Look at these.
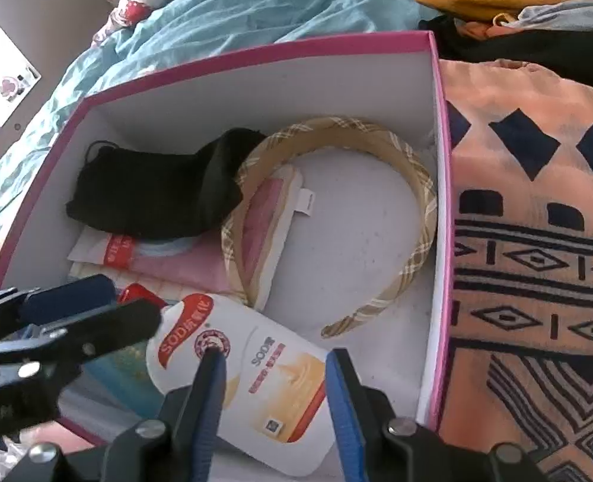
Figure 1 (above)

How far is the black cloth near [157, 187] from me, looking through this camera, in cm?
26.4 centimeters
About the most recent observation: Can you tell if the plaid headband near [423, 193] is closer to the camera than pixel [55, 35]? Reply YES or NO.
YES
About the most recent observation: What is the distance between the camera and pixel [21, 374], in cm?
8.3 centimeters
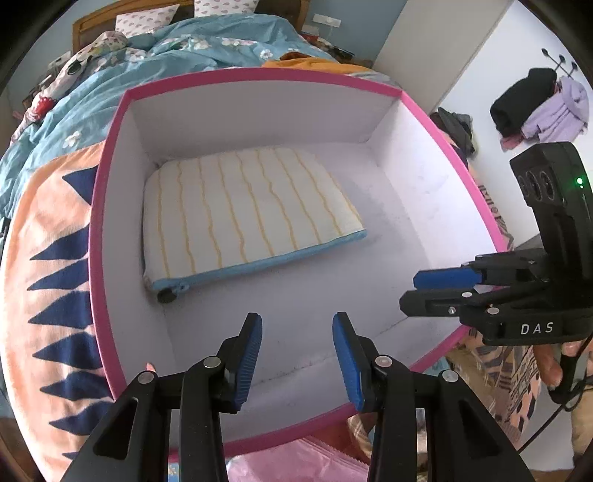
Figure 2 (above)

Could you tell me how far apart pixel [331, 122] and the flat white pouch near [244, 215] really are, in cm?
16.3 centimeters
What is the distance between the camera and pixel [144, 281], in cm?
13.9 centimeters
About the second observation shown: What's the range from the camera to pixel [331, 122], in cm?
23.9 centimeters
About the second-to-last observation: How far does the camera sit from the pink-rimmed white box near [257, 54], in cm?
22.0 centimeters
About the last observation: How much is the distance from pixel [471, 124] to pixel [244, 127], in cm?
168.5 centimeters
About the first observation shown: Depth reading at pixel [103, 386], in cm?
22.2 centimeters
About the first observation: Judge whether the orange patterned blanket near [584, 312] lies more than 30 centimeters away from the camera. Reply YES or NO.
NO
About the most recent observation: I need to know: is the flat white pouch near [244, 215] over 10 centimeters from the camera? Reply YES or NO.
YES
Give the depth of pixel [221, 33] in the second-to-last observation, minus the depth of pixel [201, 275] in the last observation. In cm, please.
46.4 centimeters
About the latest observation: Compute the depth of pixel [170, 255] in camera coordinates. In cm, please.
15.2 centimeters
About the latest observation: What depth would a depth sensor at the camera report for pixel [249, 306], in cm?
18.2 centimeters
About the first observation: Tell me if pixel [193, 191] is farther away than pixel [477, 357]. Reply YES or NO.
YES
